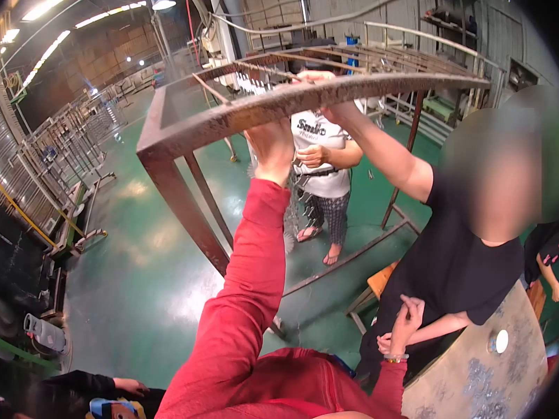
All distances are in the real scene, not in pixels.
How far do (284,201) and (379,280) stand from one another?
78.7cm

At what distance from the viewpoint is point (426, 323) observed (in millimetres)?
507

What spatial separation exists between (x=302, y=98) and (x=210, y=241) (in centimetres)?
24.0

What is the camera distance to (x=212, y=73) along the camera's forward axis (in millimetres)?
455

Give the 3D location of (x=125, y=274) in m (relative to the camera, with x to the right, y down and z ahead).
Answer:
(-1.481, 0.634, 1.609)

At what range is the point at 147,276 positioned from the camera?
1623 millimetres

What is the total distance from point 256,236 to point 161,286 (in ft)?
5.654

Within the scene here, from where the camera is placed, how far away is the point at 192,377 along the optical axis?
15.5 cm

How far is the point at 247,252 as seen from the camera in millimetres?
317

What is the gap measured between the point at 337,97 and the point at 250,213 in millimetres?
203

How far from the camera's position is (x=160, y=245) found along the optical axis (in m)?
1.826

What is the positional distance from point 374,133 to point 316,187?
70.8cm

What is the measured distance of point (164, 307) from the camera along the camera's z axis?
1464 mm

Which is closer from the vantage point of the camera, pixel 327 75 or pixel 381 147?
pixel 327 75

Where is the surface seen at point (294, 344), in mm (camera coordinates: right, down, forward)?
(118, 904, 1237)

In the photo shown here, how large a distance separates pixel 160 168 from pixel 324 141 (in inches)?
30.90

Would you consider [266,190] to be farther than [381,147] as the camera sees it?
No

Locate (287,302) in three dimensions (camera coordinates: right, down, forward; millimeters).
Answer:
(65, 671, 1447)

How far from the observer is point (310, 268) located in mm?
1583

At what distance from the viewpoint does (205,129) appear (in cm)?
20.0
